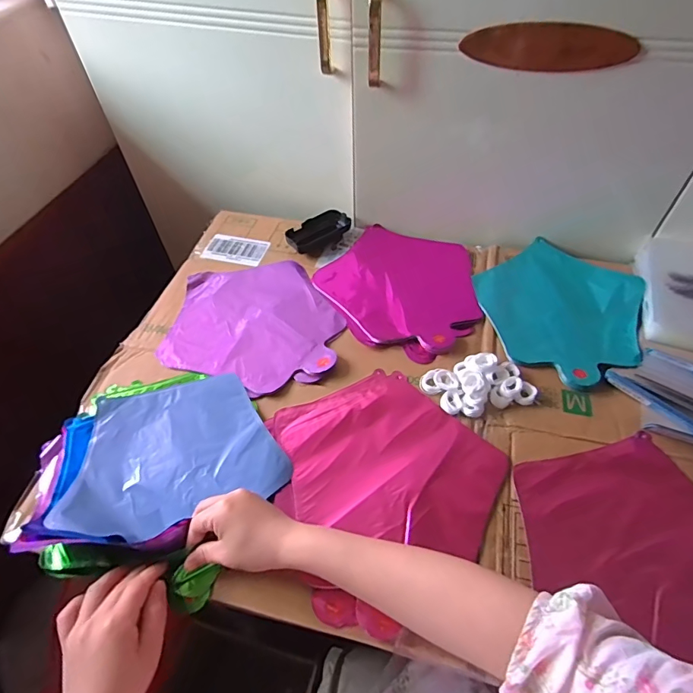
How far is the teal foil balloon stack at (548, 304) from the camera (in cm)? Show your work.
Edge pixels: (473, 286), (645, 286)
Real size ≈ 23.7 cm
Apparent size = 645 − 473 = 172 px
Focal length ≈ 450 px
Distance from the camera = focal length × real size ÷ apparent size = 450 × 23.7 ÷ 172 = 62.0 cm
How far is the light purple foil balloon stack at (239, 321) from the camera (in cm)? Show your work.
Edge pixels: (169, 330), (344, 329)
Real size ≈ 23.9 cm
Apparent size = √((344 − 169)² + (330 − 329)²) = 175 px
Distance from the camera = focal length × real size ÷ apparent size = 450 × 23.9 ÷ 175 = 61.5 cm
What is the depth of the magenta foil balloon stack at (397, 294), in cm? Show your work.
Edge pixels: (362, 232), (453, 346)
Real size ≈ 21.2 cm
Apparent size = √((453 − 362)² + (346 − 232)²) = 146 px
Distance from the camera = focal length × real size ÷ apparent size = 450 × 21.2 ÷ 146 = 65.3 cm
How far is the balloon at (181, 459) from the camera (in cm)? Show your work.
Edge pixels: (42, 521), (273, 437)
Real size ≈ 26.8 cm
Apparent size = √((273 − 42)² + (521 − 437)²) = 246 px
Distance from the camera = focal length × real size ÷ apparent size = 450 × 26.8 ÷ 246 = 49.0 cm
